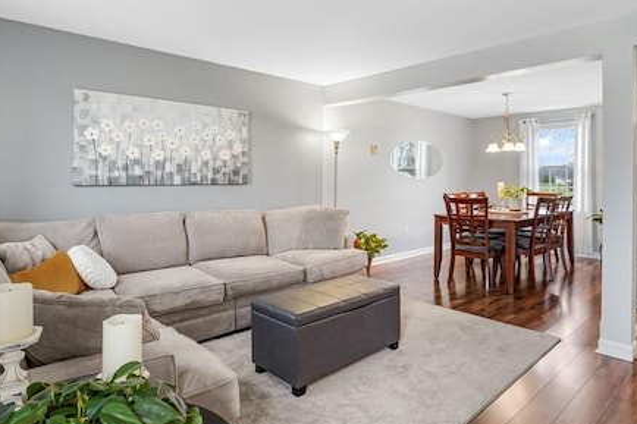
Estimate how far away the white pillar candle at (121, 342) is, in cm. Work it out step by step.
Edges: (112, 315), (112, 376)
Actual size ≈ 15.5 cm
Size in pixels = 376 - 315 = 61 px
Focal length ≈ 410 px
Distance = focal length · actual size / size in pixels = 410 · 15.5 / 61 = 104.2 cm
